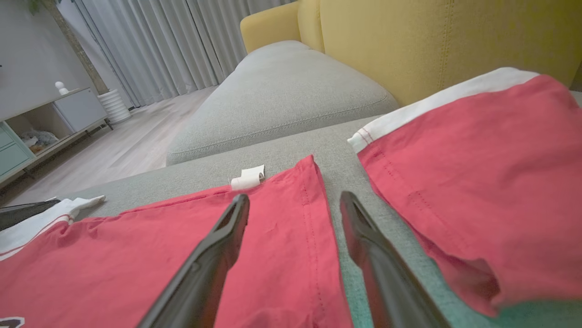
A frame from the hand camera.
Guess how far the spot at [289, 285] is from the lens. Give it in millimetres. 122 mm
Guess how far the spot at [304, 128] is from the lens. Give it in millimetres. 468 mm
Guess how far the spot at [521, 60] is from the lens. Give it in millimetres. 357 mm
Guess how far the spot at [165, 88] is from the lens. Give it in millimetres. 3278 mm
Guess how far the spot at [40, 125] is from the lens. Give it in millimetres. 1973 mm
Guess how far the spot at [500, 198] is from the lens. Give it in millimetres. 110 mm
